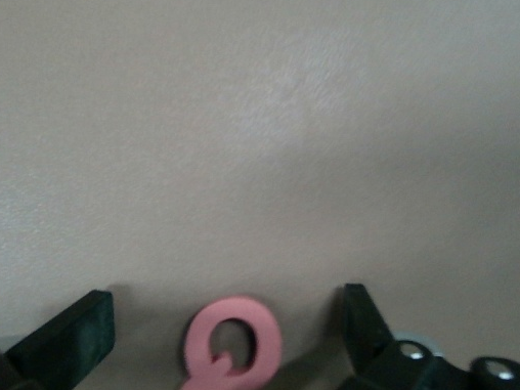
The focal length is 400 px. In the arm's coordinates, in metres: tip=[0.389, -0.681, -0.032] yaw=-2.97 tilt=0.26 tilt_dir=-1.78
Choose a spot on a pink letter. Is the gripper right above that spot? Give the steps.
Pink letter: at (231, 345)
Spot straight below the gripper: (227, 302)
Offset right in the picture ~ 0.000 m
Offset up in the picture ~ -0.009 m
Picture right, in the arm's axes = (cos(yaw), sin(yaw)) = (cos(-2.97), sin(-2.97)) = (-0.985, -0.171)
Picture up, in the arm's axes = (-sin(yaw), cos(yaw)) = (0.171, -0.985)
Move = offset right * picture right + offset up * picture up = 0.000 * (-0.985, -0.171) + (-0.009) * (0.171, -0.985) = (-0.002, 0.009) m
New position = tip + move = (0.389, -0.681) + (-0.002, 0.009) = (0.387, -0.672) m
Distance to move = sqrt((-0.002)**2 + 0.009**2) = 0.009 m
Lined up (within 0.02 m)? 0.009 < 0.02, so yes
